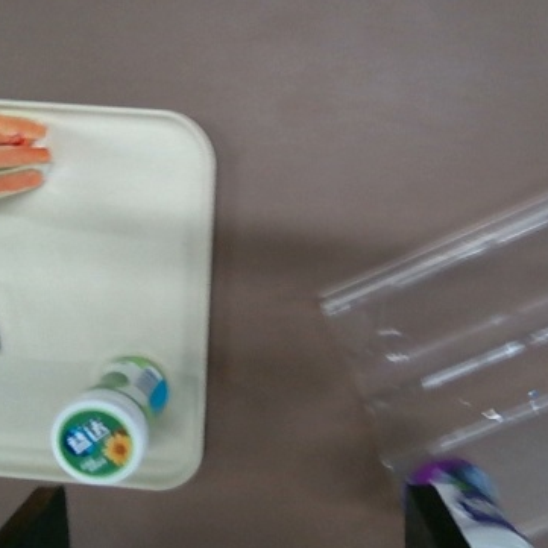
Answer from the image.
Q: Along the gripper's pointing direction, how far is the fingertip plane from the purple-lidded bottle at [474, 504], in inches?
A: It's 4.8 inches.
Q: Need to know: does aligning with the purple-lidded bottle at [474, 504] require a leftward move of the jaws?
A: no
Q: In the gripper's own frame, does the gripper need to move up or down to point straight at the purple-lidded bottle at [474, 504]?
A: Move down.
